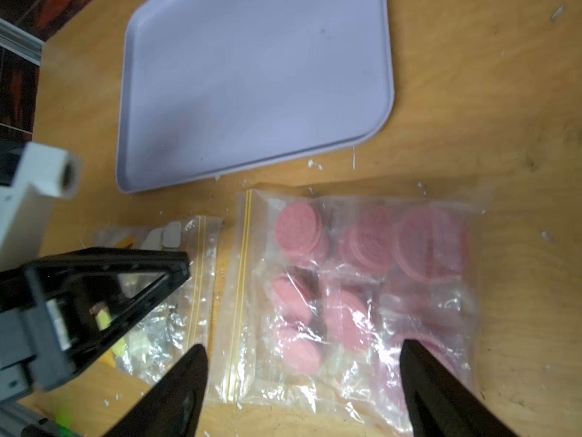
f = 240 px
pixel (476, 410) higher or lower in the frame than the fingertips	lower
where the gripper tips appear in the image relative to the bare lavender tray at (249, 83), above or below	below
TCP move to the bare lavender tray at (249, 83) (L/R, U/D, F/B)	2.3 inches to the left, 3.6 inches up, 9.5 inches forward
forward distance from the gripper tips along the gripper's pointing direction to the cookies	4.3 inches
